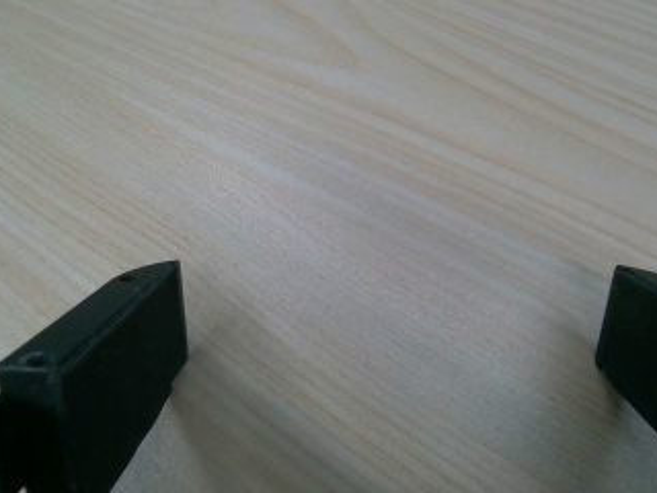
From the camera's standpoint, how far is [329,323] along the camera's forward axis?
0.103 m

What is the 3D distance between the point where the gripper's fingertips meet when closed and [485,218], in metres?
0.031

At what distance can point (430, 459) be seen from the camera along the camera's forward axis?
8.9 cm

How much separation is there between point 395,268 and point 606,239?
0.181 feet

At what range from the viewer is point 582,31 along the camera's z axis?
0.145 meters

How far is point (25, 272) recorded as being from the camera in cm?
11.1

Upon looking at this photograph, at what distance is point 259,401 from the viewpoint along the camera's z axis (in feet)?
0.315

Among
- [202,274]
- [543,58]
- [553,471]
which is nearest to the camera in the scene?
[553,471]

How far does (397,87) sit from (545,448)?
10.4 centimetres

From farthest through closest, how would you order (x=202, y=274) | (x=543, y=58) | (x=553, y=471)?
(x=543, y=58) > (x=202, y=274) > (x=553, y=471)

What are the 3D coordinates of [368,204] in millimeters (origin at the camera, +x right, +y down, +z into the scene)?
(11, -11, 117)

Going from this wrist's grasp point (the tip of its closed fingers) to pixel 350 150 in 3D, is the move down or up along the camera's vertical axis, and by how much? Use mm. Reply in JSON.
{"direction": "up", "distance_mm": 33}

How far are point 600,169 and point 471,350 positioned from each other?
66mm

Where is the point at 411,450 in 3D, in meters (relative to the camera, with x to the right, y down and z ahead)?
(0.017, 0.042, 0.090)

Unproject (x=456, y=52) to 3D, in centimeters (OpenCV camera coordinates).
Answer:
(4.2, -6.3, 14.2)

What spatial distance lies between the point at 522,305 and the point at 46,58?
6.34 inches

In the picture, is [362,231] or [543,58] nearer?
[362,231]

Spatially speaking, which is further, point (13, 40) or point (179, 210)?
point (13, 40)

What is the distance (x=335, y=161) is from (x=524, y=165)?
0.052 meters

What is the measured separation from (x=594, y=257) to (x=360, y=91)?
80 millimetres

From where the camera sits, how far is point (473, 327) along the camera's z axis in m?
0.101

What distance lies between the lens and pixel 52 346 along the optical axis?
5.5cm

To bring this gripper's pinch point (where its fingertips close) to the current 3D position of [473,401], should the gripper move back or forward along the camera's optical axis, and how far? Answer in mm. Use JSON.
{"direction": "back", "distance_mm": 18}

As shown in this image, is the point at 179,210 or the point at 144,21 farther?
the point at 144,21

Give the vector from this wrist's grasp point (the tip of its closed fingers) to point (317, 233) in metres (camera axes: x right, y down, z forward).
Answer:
(-0.016, -0.010, 0.002)

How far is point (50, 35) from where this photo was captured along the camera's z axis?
151 millimetres

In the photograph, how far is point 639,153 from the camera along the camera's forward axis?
0.401ft
